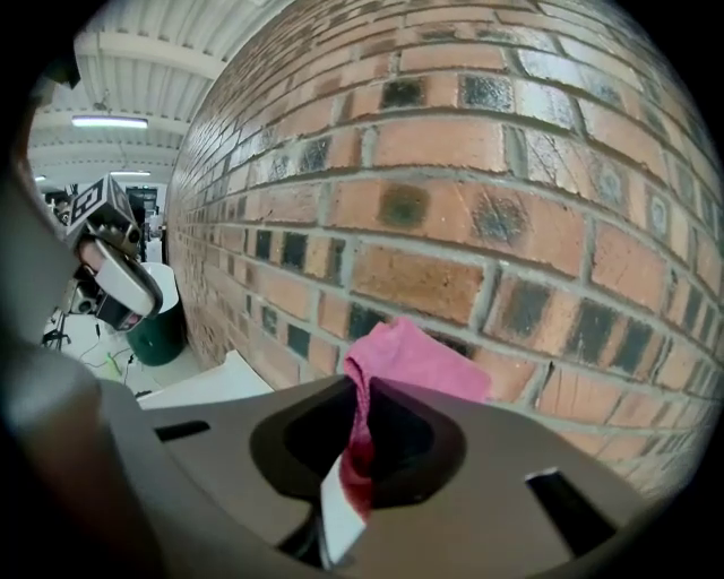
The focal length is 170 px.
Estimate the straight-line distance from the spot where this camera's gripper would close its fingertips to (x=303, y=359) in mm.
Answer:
154

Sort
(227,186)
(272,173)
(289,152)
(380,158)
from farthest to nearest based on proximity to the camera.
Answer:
(227,186)
(272,173)
(289,152)
(380,158)

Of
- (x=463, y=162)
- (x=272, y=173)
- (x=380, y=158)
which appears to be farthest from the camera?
(x=272, y=173)

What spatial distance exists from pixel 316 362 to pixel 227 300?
311 millimetres

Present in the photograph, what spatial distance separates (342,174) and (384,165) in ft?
0.151

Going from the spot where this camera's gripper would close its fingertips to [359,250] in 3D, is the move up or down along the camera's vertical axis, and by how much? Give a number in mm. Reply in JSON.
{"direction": "up", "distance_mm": 88}

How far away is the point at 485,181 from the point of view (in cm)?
9.9

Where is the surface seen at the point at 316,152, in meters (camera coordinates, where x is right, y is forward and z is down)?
(-0.054, 0.168, -0.161)

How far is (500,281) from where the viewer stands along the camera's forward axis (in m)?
0.106

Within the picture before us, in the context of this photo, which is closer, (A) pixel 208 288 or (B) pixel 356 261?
(B) pixel 356 261

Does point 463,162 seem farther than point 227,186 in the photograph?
No

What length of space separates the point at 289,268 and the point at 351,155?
15.5 centimetres

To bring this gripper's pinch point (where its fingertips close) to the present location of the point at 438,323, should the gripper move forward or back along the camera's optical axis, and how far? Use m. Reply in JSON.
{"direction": "forward", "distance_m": 0.027}

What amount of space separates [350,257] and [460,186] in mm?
115

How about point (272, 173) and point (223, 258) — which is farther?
point (223, 258)

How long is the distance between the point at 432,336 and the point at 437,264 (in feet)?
0.203

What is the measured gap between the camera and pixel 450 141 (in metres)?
0.104

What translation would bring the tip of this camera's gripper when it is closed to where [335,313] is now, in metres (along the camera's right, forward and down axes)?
(-0.022, 0.080, -0.023)

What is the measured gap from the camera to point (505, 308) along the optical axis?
106 millimetres

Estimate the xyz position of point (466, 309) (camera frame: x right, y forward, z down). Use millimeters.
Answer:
(83, 121, 18)

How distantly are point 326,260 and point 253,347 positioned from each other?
0.283m

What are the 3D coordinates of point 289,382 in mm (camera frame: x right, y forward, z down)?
(-129, 266, 171)

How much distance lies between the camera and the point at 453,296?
0.411 feet

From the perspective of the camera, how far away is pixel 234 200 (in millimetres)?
284

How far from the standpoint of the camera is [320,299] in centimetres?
19.4

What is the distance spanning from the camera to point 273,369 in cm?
28.7

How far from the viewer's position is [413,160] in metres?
0.122
